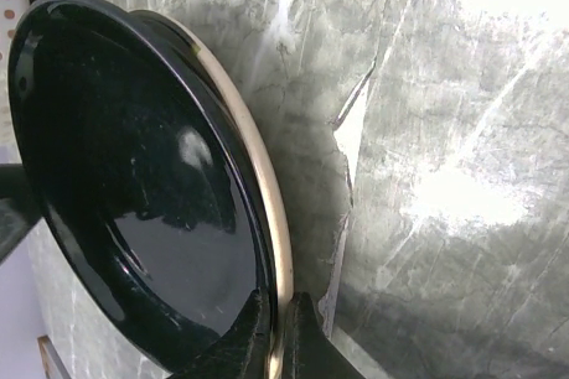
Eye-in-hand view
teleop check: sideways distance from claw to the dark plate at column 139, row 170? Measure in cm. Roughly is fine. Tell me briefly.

6 cm to the left, roughly.

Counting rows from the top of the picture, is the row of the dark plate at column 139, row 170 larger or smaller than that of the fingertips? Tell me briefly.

The row number is smaller for the dark plate at column 139, row 170.

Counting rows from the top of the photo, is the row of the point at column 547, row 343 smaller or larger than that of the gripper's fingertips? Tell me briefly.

The row number is larger for the point at column 547, row 343.

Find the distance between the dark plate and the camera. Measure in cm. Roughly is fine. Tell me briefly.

It's roughly 19 cm from the lens.

